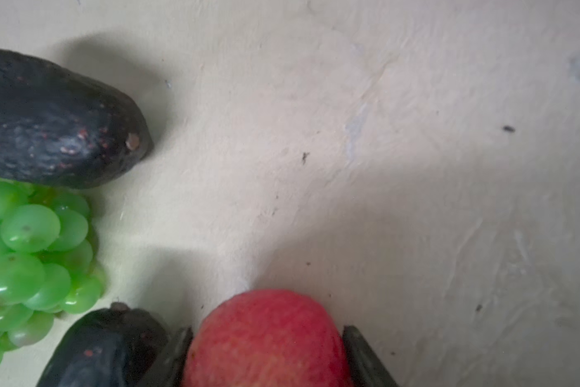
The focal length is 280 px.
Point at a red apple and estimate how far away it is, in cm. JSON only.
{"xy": [267, 385], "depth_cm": 6.8}
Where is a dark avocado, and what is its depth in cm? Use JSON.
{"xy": [33, 122], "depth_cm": 10.2}
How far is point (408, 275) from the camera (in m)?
0.101
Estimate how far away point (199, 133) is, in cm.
12.9
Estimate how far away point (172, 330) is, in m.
0.134
